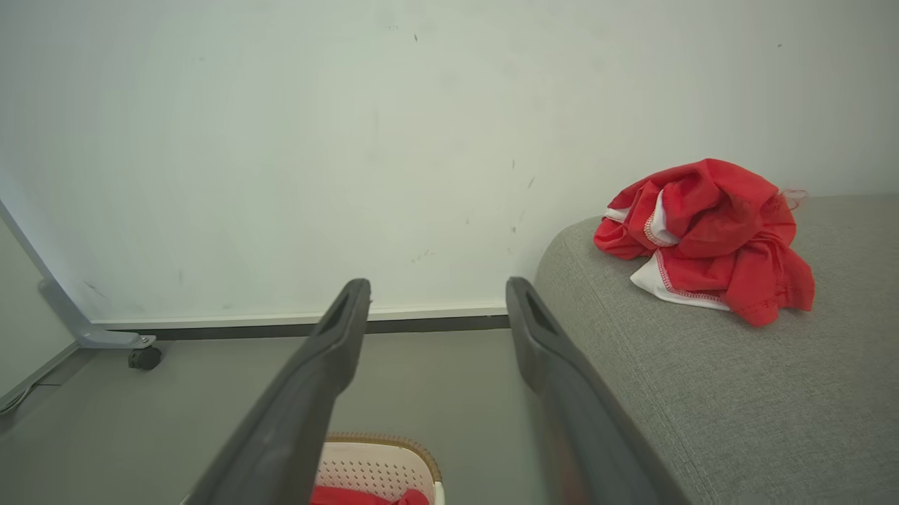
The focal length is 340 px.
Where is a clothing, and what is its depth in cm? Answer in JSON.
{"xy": [700, 218], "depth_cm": 29.7}
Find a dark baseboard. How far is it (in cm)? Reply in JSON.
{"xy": [479, 321], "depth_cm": 80.0}
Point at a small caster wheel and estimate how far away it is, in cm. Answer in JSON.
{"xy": [145, 358], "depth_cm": 77.9}
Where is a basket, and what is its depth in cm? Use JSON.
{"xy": [373, 463], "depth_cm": 47.1}
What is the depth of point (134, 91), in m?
0.571
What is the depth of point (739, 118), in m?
0.551
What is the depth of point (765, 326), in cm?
27.4
